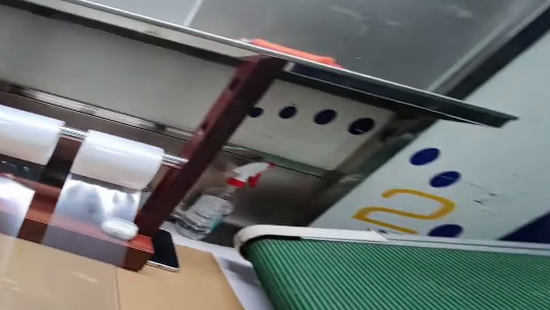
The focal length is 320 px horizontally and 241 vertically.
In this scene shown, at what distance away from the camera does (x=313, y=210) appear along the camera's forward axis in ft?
2.791

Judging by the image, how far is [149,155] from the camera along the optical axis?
1.485 ft

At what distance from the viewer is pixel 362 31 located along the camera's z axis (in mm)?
699

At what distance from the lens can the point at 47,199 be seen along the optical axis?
1.380ft

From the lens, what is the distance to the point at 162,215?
50.2cm

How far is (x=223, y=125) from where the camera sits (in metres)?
0.473

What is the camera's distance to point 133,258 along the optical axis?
0.460 meters

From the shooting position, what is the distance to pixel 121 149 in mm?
433

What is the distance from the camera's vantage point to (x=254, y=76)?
0.465m
